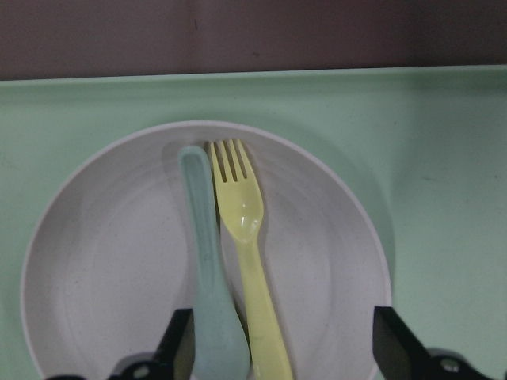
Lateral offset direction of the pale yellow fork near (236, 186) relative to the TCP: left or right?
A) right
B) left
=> B
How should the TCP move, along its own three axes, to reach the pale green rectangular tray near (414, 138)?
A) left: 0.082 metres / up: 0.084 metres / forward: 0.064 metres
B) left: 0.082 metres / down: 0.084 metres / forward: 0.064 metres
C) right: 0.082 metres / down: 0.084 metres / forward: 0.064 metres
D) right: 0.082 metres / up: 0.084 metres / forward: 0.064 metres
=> D
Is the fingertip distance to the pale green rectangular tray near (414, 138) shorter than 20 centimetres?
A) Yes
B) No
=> A
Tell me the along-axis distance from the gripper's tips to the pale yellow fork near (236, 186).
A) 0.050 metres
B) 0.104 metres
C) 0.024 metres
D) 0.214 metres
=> A
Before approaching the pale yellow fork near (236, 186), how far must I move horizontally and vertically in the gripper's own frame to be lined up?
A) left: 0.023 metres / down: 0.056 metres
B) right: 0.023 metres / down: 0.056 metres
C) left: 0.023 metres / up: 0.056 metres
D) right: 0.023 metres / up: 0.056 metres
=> C
